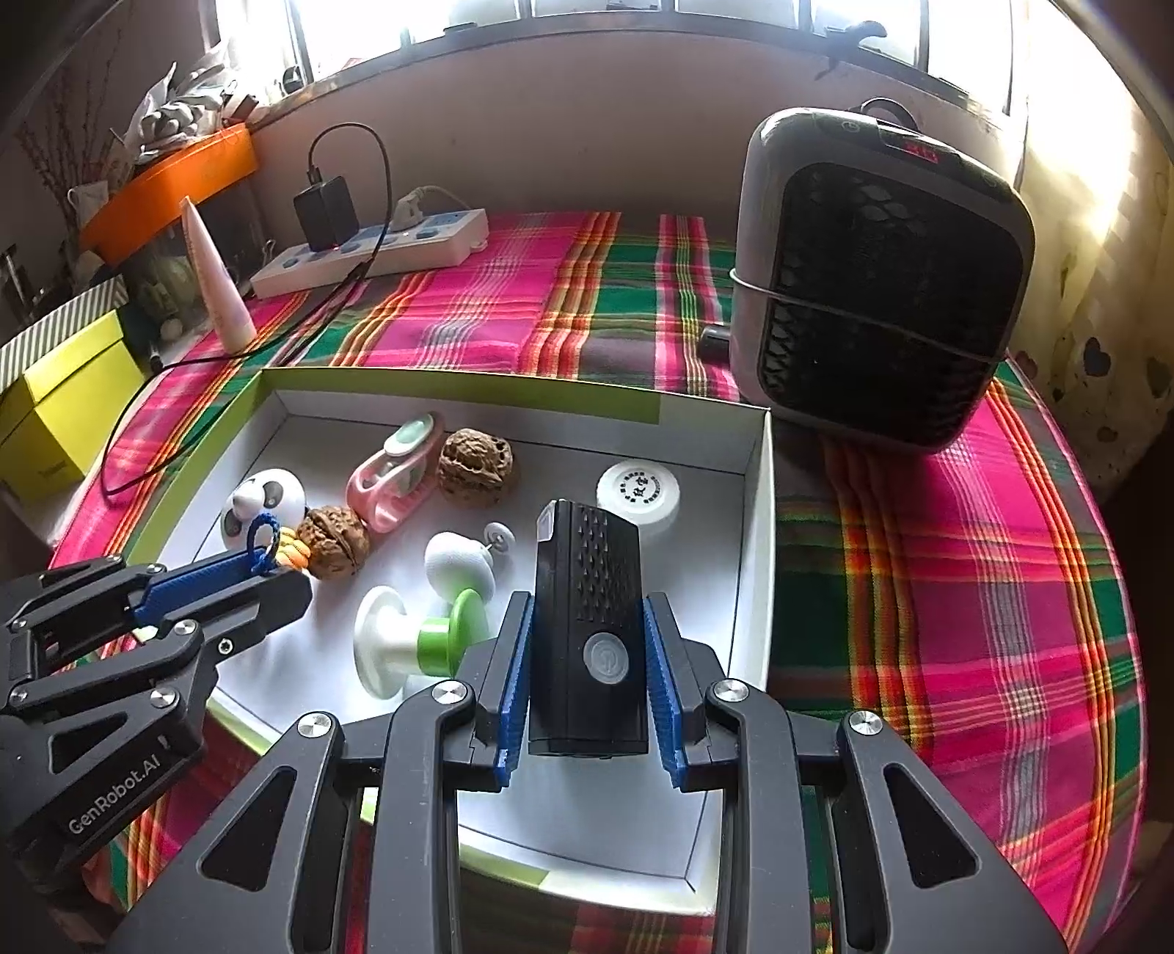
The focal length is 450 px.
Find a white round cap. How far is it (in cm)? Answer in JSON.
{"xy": [636, 492], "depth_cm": 14.2}
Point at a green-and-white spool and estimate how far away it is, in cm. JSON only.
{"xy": [418, 646], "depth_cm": 10.9}
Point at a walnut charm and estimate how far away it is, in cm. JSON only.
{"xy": [334, 540], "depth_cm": 13.6}
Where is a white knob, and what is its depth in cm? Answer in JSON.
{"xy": [457, 562], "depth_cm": 12.6}
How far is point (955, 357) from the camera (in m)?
0.116
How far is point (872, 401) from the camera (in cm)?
14.6
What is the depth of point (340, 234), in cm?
32.5
